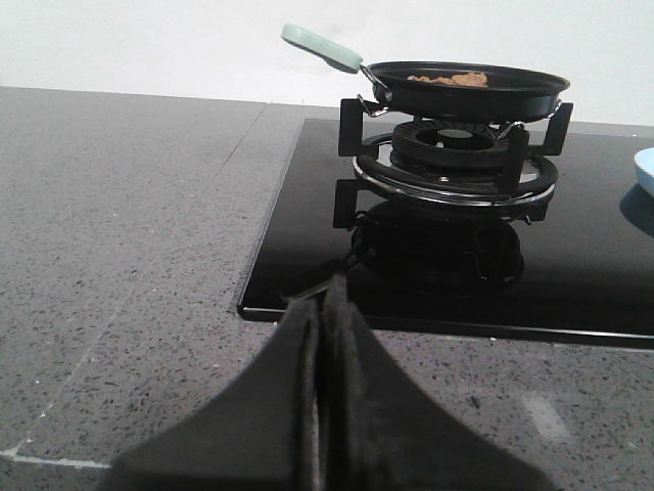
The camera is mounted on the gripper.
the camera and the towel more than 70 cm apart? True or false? Not in this picture.
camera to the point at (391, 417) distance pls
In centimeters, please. 6.9 cm.
